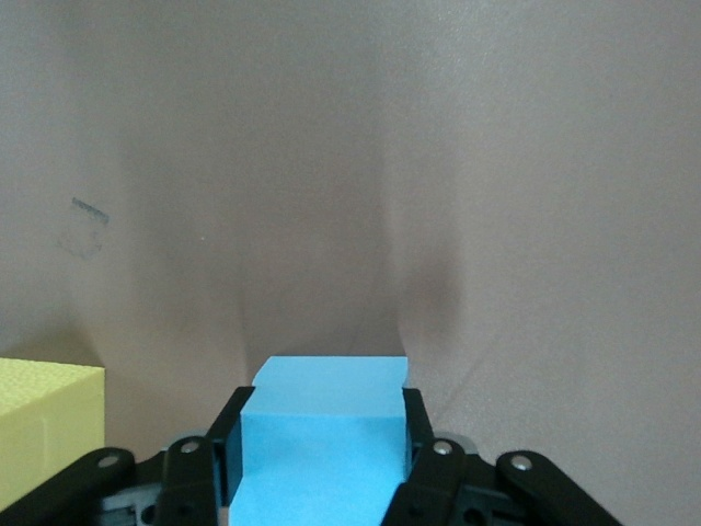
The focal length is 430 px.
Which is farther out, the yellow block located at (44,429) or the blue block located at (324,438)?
the yellow block
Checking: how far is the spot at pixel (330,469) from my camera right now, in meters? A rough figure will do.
about 0.13 meters
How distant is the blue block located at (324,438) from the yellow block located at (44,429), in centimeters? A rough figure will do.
about 12 centimeters
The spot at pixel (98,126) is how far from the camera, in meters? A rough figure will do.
about 0.19 meters
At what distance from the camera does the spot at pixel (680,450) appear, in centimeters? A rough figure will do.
about 18 centimeters
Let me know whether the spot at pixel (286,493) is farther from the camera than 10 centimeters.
yes
